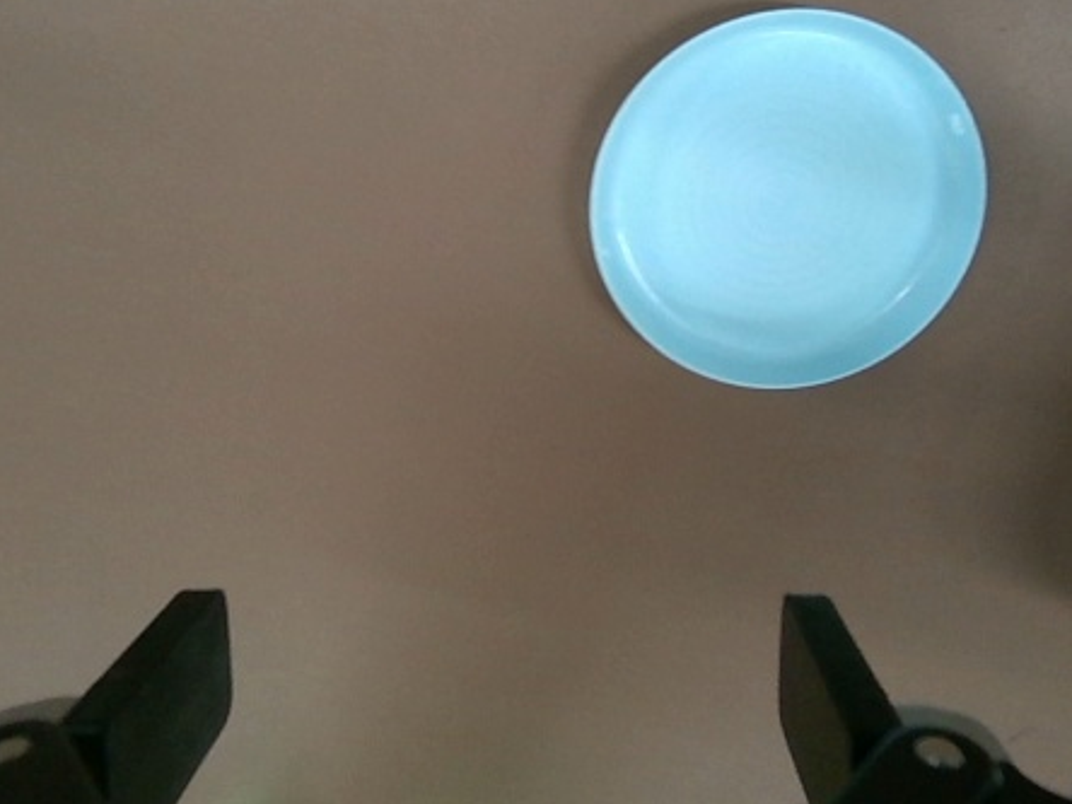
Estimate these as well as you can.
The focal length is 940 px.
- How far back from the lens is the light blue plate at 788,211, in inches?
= 18.1
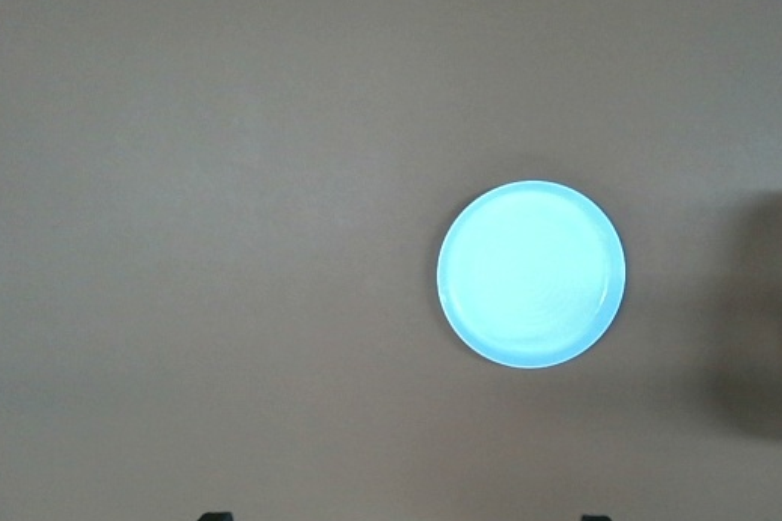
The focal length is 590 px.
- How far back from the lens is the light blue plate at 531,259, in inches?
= 23.2
